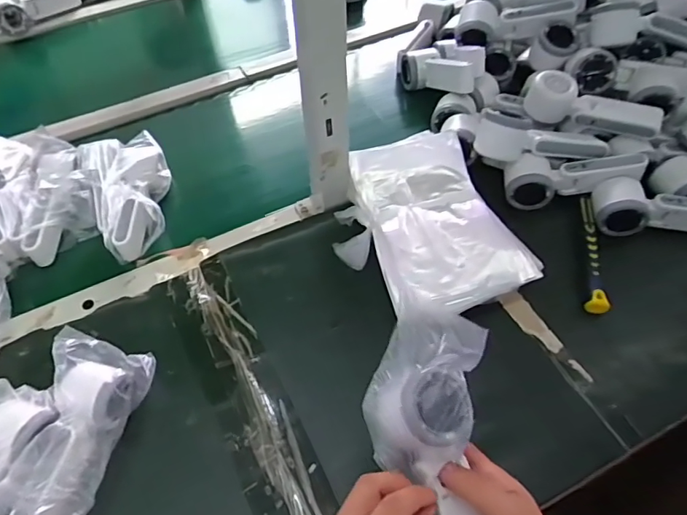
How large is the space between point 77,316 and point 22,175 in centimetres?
21.2

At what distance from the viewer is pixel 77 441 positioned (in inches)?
18.23

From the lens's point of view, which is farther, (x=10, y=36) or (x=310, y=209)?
(x=10, y=36)

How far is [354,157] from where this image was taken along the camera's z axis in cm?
60.9

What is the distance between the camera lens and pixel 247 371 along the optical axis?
1.746 feet

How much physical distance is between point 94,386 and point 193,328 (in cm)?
12.8

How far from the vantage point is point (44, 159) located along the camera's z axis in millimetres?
662

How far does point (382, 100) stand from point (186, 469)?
0.674 m

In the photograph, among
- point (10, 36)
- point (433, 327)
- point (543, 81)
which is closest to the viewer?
point (433, 327)

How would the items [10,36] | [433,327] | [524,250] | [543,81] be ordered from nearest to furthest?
[433,327] < [524,250] < [543,81] < [10,36]

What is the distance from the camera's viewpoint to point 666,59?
2.354 ft

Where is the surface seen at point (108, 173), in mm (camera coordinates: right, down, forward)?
(-306, -109, 647)

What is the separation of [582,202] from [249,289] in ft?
1.400

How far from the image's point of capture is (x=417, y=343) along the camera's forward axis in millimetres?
416

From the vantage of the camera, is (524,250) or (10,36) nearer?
(524,250)

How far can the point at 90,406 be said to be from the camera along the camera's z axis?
1.523ft

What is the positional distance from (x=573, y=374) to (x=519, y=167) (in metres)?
0.262

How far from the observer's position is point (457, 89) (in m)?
0.727

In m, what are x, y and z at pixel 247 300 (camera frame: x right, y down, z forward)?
(-0.114, 0.051, 0.592)

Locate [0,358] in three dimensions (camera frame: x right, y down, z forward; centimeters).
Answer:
(-38.2, 11.2, 55.1)

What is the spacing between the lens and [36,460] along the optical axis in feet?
1.445

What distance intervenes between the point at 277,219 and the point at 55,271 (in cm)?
31.5

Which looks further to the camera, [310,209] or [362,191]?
[310,209]
